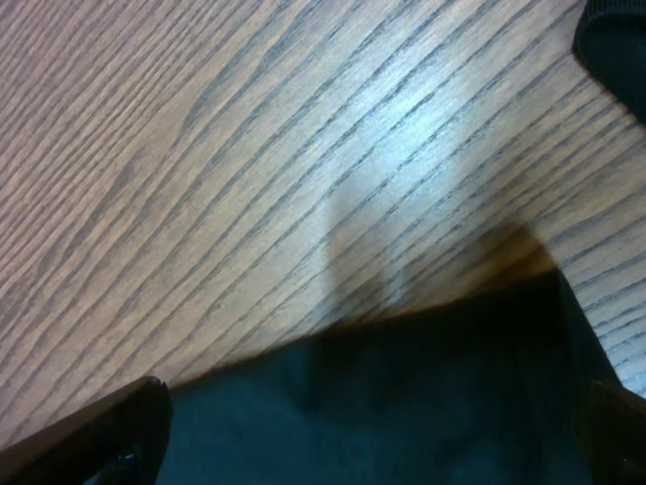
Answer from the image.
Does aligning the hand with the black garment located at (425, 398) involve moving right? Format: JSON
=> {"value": true}
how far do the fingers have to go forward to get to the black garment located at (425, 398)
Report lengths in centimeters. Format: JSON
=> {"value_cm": 5.9}
